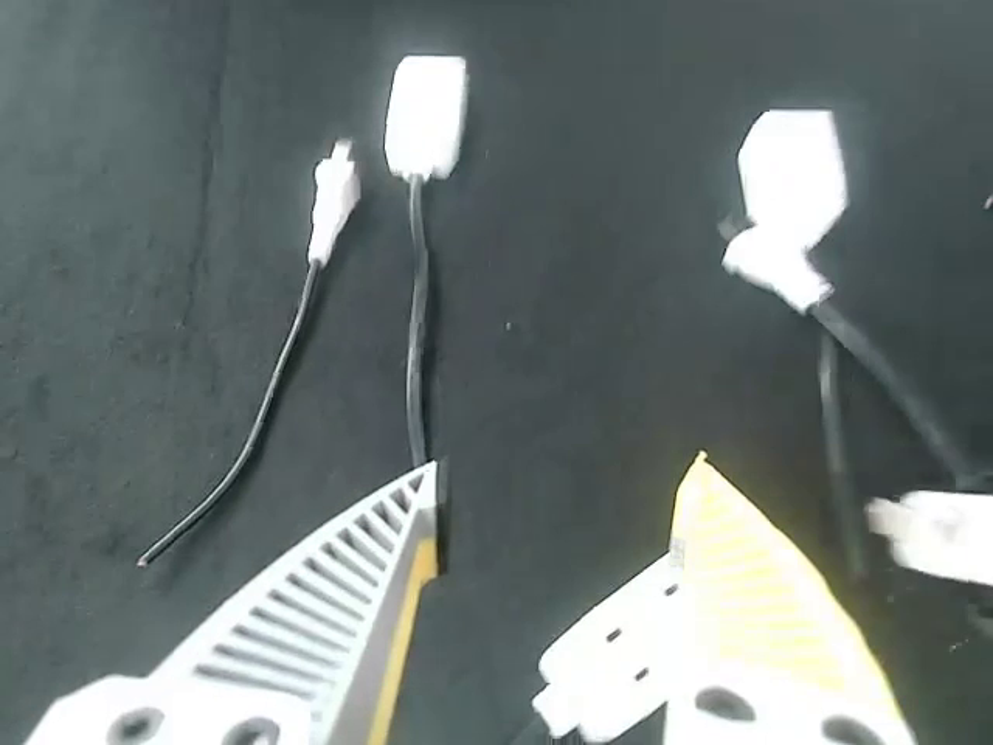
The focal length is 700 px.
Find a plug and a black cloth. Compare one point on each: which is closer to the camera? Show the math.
Plug: pixel (425, 115), depth ≈ 30.6 cm
Black cloth: pixel (601, 353), depth ≈ 26.7 cm
Comparison: 26.7 < 30.6
Closer to the camera: black cloth
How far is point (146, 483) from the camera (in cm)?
24.2
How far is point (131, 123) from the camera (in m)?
0.331
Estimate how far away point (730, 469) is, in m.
0.244
